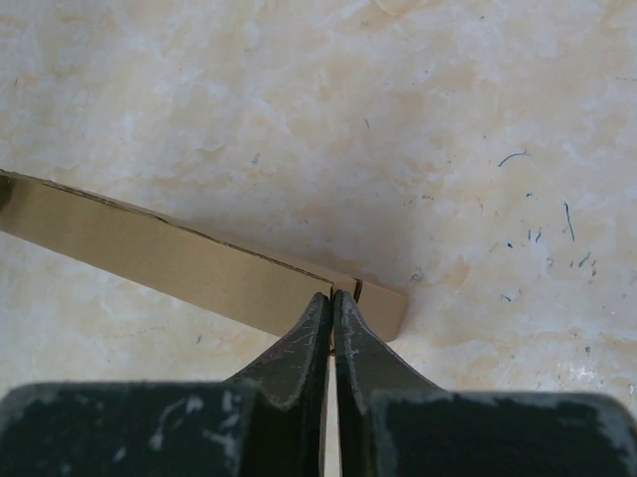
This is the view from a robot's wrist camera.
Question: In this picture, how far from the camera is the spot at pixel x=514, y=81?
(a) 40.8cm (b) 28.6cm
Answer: b

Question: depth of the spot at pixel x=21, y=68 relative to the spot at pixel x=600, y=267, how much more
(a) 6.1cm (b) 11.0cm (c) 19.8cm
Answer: c

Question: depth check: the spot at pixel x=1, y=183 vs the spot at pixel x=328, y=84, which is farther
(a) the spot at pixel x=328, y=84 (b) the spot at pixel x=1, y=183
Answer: a

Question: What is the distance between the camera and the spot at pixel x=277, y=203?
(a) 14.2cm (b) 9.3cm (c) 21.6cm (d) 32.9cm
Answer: d

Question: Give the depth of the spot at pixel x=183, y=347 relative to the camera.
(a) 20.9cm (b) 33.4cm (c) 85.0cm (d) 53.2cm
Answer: b

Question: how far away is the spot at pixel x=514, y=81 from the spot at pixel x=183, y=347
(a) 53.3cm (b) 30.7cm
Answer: b

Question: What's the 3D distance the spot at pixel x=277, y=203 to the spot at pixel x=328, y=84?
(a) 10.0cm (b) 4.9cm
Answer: a

